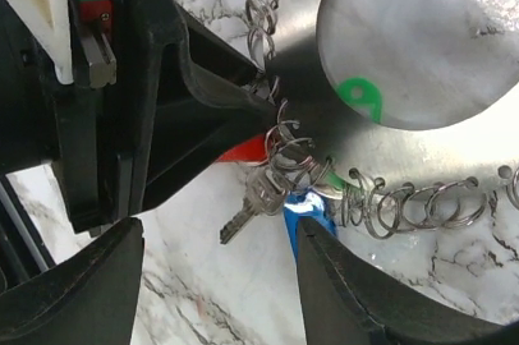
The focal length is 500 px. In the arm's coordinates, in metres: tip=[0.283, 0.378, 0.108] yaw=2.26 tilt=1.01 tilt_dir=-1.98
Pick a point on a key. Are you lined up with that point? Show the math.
Key: at (263, 198)
Where the gripper would land, going straight down: (344, 203)
Error right in the picture ≈ -0.043 m
Error up in the picture ≈ 0.001 m
Picture right, in the arm's axes = (cos(yaw), sin(yaw)) = (cos(2.26), sin(2.26)) = (-0.636, 0.772)
Picture up, in the arm's axes = (-sin(yaw), cos(yaw)) = (-0.772, -0.636)
Move = error right · picture right + error up · picture up = -0.043 · (-0.636, 0.772) + 0.001 · (-0.772, -0.636) = (0.027, -0.034) m
New position = tip + move = (0.283, 0.378) + (0.027, -0.034) = (0.310, 0.344) m
Distance to move = √(0.027² + (-0.034)²) = 0.043 m
Lined up (within 0.02 m)? 0.043 ≥ 0.02, so no
